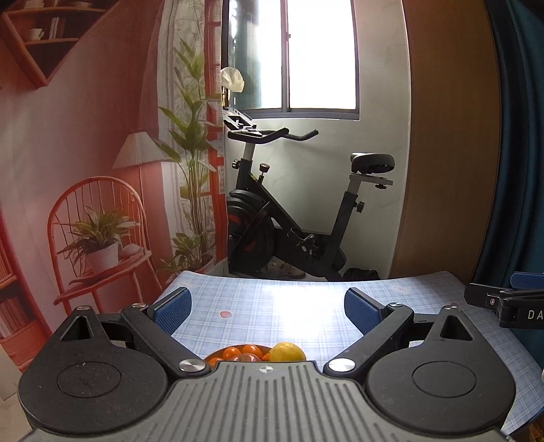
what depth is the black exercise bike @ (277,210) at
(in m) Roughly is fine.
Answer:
Approximately 1.32 meters
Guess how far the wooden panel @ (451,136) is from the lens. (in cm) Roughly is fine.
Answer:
Approximately 58 centimeters
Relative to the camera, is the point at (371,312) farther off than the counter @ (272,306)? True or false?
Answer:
False
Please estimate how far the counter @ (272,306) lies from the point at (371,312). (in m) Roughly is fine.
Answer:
Approximately 0.52 meters
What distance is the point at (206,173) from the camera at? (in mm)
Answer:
Approximately 1171 millimeters
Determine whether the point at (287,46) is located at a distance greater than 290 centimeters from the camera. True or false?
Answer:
False
